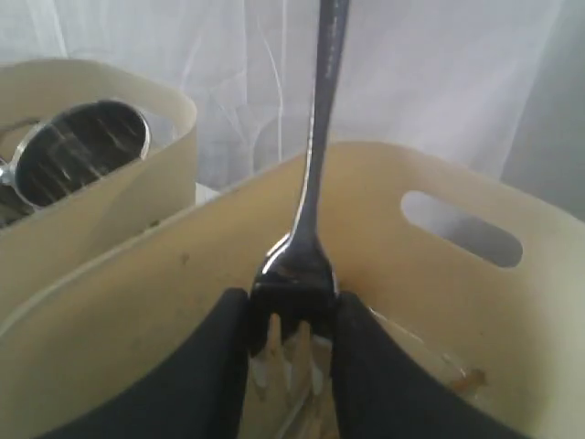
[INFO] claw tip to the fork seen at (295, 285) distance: 0.6 inches.
